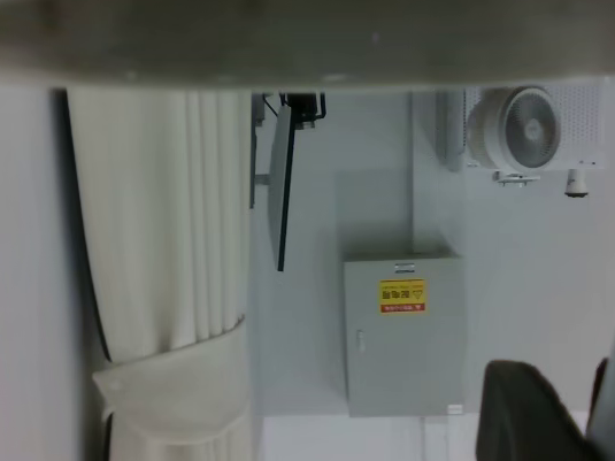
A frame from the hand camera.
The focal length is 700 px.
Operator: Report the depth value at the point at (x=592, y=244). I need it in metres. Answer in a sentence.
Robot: Seen from the camera, the point at (x=592, y=244) lies at a depth of 3.27 m.
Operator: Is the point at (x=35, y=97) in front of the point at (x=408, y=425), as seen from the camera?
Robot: Yes.
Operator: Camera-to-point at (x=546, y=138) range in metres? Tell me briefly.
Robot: The depth of the point at (x=546, y=138) is 2.56 m.
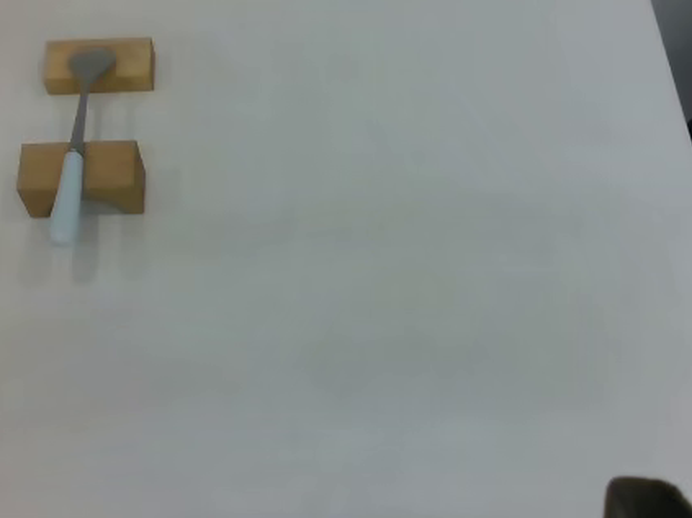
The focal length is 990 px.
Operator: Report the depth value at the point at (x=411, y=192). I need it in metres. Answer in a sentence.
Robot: Seen from the camera, the point at (x=411, y=192) lies at a depth of 0.56 m.
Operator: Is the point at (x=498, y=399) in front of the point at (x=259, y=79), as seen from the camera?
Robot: Yes.
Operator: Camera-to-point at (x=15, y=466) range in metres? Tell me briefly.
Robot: The depth of the point at (x=15, y=466) is 0.47 m.
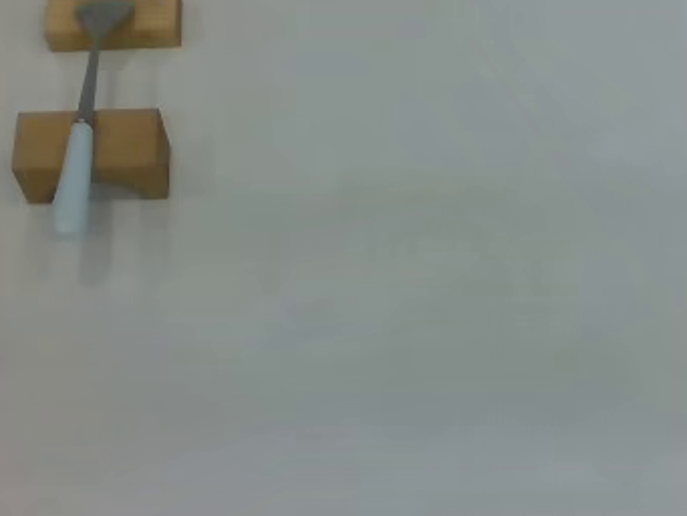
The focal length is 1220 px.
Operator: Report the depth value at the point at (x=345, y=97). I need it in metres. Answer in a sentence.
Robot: Seen from the camera, the point at (x=345, y=97) lies at a depth of 0.58 m.
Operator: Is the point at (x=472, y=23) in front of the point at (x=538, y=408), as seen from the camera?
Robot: No.
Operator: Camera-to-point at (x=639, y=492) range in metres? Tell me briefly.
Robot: The depth of the point at (x=639, y=492) is 0.48 m.
